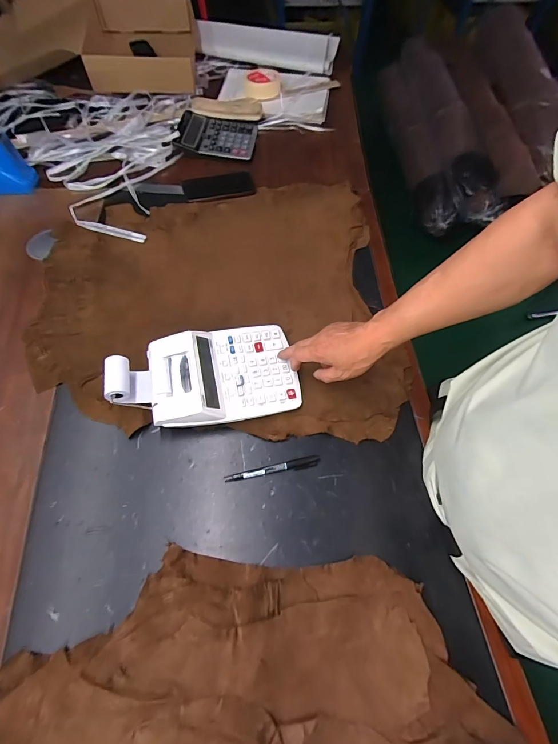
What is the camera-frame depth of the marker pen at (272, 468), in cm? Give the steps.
Edge pixels: (224, 479), (320, 459)
Physical size parallel to the image plane ≈ 14.0 cm
Size in pixels = √((320 - 224)² + (479 - 459)²) = 98 px
Focal length ≈ 360 px
Distance = focal length · physical size / size in pixels = 360 · 14.0 / 98 = 51.4 cm
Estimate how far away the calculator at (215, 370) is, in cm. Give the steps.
Edge pixels: (103, 388), (297, 372)
Physical size parallel to the image plane ≈ 29.6 cm
Size in pixels = √((297 - 103)² + (388 - 372)²) = 195 px
Distance = focal length · physical size / size in pixels = 360 · 29.6 / 195 = 54.6 cm
